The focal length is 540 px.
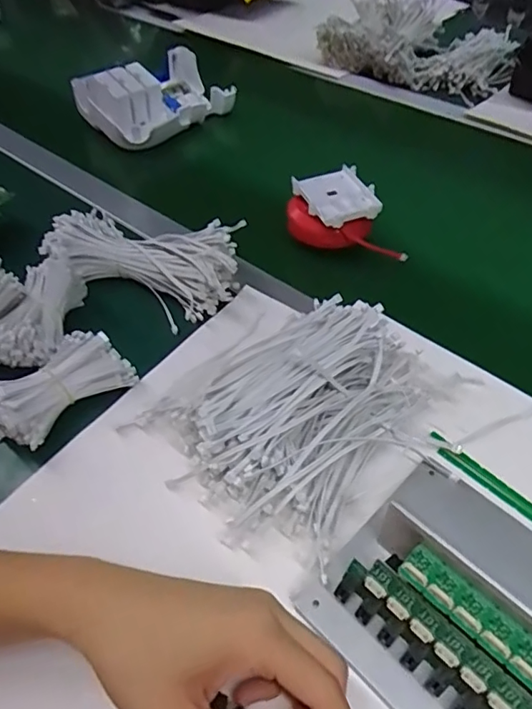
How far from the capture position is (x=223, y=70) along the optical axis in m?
0.815

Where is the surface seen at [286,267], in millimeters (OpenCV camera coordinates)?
(29, -123, 758)

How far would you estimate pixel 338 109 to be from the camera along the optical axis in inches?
36.55

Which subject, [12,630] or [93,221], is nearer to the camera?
[12,630]

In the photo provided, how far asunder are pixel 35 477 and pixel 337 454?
0.222 m

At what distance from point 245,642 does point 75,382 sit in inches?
9.70

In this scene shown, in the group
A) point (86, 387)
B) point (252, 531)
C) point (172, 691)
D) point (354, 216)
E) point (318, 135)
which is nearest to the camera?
point (172, 691)

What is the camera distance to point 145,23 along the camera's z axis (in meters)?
1.061

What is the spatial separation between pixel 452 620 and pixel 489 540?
0.282ft

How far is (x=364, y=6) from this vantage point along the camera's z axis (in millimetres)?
874

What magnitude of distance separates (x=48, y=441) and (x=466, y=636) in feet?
1.002

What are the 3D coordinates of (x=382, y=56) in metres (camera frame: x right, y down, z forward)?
(0.170, -0.433, 0.779)

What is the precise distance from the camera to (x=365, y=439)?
1.259 ft

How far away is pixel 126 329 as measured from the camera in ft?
1.616

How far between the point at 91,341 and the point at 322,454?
203mm

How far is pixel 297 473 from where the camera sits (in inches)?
14.17

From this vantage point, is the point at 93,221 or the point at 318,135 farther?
the point at 318,135

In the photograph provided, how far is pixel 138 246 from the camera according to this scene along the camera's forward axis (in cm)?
50.8

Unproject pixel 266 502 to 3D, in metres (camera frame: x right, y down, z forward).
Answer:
(0.000, 0.098, 0.355)

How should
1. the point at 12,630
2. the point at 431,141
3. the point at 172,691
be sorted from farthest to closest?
the point at 431,141
the point at 12,630
the point at 172,691

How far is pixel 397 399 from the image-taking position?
40.1cm

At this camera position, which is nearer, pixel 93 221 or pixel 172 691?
pixel 172 691

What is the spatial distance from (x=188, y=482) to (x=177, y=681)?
5.84 inches
